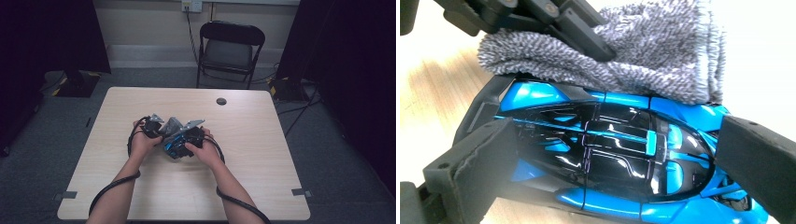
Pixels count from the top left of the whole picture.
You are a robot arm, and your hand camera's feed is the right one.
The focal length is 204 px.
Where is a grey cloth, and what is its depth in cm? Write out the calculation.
Location: (652, 56)
Edge pixels: (478, 52), (724, 52)
Apparent size = 724 − 478 = 246 px
Physical size ≈ 12.8 cm
Distance from the camera = focal length × physical size / apparent size = 204 × 12.8 / 246 = 10.6 cm
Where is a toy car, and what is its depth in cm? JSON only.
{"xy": [610, 154], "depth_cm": 8.7}
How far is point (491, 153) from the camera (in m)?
0.06
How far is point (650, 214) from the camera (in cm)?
8.5
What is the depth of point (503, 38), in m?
0.10
